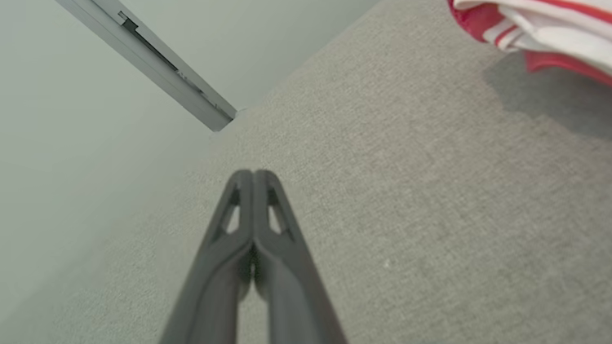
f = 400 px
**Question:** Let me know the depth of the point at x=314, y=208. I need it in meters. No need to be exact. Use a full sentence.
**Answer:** Looking through the camera, the point at x=314, y=208 is about 0.24 m away.

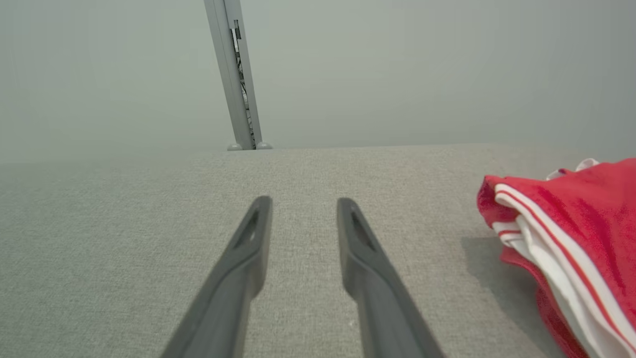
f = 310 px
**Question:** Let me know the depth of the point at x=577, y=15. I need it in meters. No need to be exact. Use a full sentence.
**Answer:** Looking through the camera, the point at x=577, y=15 is about 0.55 m away.

